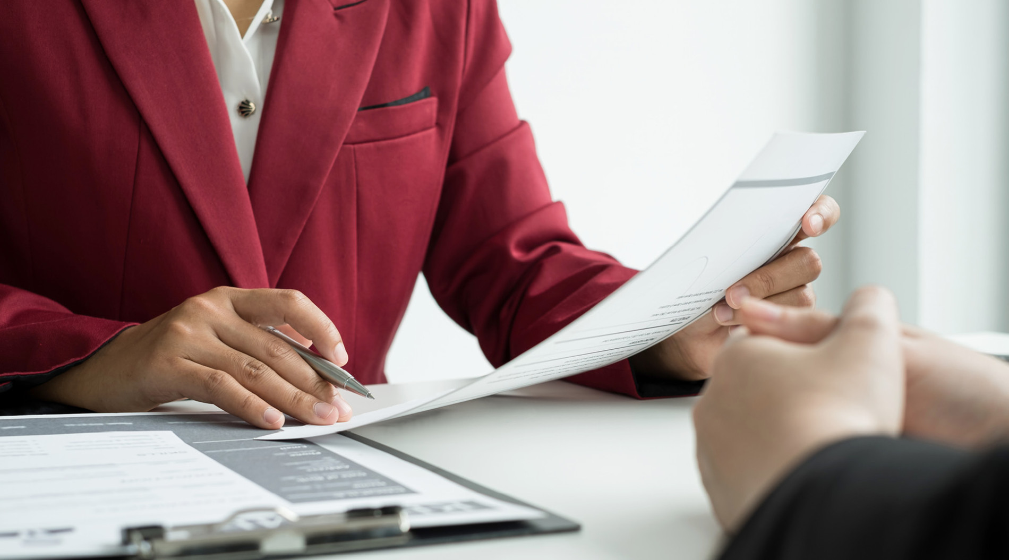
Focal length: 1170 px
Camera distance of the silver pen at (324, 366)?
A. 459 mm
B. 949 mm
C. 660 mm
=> C.
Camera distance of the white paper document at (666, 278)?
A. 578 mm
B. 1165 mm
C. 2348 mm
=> A.
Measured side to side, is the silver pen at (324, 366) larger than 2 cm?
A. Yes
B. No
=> B.
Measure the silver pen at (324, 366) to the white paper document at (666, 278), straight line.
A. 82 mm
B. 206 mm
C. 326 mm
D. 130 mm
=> B.
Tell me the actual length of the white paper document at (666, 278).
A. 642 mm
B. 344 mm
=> B.
